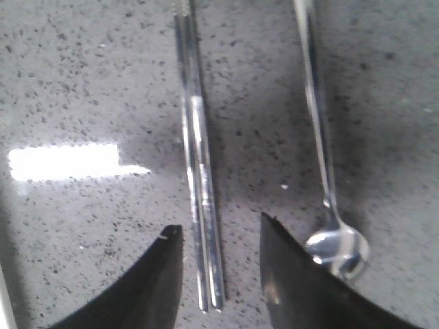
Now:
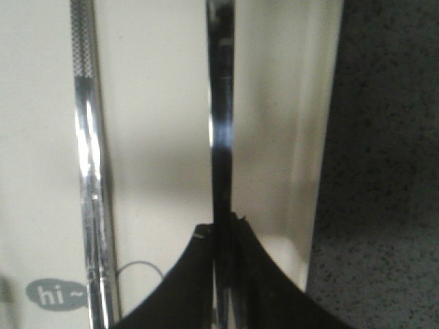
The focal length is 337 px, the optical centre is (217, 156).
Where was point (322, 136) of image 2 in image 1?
out of view
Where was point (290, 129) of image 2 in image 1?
out of view
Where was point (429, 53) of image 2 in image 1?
out of view
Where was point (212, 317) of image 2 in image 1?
on the gripper
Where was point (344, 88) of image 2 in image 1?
out of view
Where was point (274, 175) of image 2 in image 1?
out of view
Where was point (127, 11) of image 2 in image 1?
out of view
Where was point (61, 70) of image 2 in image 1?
out of view
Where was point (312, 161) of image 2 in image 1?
out of view
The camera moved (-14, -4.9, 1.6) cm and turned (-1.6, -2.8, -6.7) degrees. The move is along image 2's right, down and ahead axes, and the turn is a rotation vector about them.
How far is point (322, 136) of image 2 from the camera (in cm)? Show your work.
In image 1: out of view, so can't triangulate
Estimated depth ≈ 14.0 cm
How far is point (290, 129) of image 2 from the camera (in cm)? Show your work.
In image 1: out of view, so can't triangulate
Estimated depth ≈ 13.9 cm
